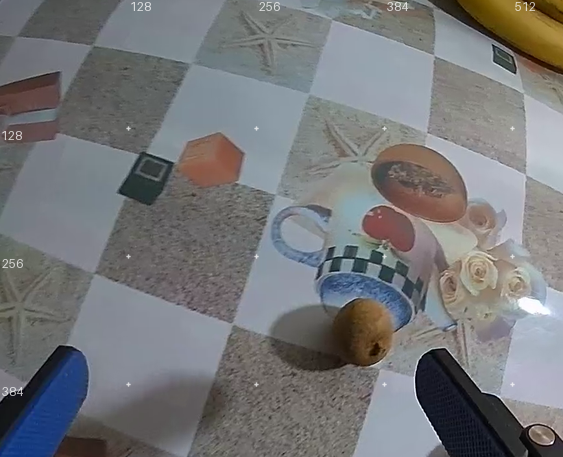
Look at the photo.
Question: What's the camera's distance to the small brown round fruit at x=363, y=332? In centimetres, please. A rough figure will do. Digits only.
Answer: 14

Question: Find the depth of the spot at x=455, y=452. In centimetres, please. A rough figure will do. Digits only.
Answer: 8

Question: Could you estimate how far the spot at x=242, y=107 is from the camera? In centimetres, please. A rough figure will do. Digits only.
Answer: 19

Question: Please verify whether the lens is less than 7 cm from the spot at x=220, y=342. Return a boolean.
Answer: false

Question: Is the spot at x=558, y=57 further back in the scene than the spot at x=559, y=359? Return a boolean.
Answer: true

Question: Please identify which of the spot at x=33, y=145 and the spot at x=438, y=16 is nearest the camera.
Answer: spot at x=33, y=145

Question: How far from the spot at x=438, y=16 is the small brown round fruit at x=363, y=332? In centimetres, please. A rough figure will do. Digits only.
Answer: 22

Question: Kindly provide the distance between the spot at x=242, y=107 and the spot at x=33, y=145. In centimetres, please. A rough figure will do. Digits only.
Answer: 12

